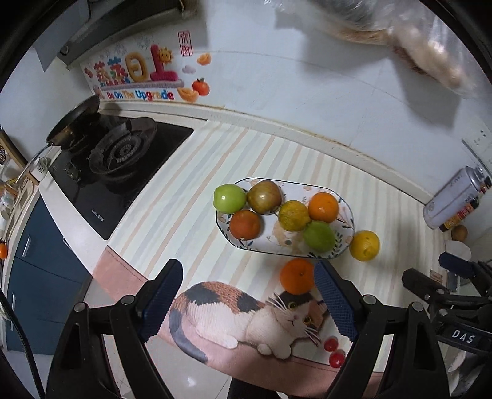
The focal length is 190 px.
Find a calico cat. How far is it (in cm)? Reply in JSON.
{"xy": [225, 312], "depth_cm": 29.7}
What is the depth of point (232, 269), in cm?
33.7
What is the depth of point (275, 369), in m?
0.24
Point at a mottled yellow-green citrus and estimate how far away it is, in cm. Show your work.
Location: (294, 215)
Edge pixels: (289, 200), (297, 231)
Apparent size = sqrt((297 - 289)^2 + (231 - 200)^2) = 32 px
Physical size: about 5.7 cm
Distance from the camera = focal length * physical size / apparent size = 190 * 5.7 / 32 = 33.8 cm
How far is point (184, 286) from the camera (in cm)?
31.9
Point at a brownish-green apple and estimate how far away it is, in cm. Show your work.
Location: (264, 196)
Edge pixels: (253, 210), (278, 185)
Apparent size = sqrt((278 - 253)^2 + (210 - 185)^2) = 35 px
Physical size: about 6.6 cm
Distance from the camera = focal length * physical size / apparent size = 190 * 6.6 / 35 = 35.8 cm
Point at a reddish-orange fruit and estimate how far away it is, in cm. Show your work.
Location: (245, 225)
Edge pixels: (229, 223), (261, 226)
Apparent size = sqrt((261 - 229)^2 + (226 - 223)^2) = 32 px
Physical size: about 5.6 cm
Distance from the camera = focal length * physical size / apparent size = 190 * 5.6 / 32 = 33.2 cm
